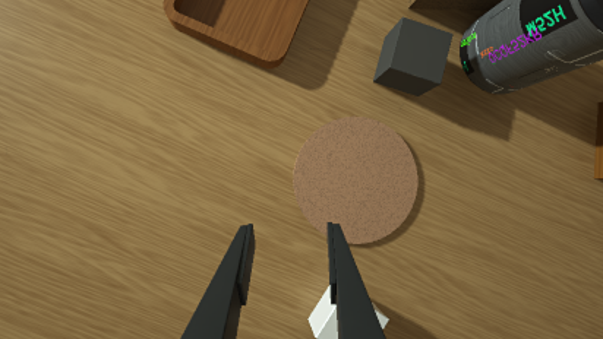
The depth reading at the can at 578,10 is 19.6 centimeters.
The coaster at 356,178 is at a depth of 29.3 centimeters.
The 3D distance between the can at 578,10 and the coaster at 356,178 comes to 16.7 centimeters.
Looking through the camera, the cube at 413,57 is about 26.5 centimeters away.
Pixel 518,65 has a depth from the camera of 25.5 centimeters.
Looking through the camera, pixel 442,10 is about 31.1 centimeters away.
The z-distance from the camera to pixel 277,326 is 28.6 centimeters.
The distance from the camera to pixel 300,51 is 29.5 centimeters.
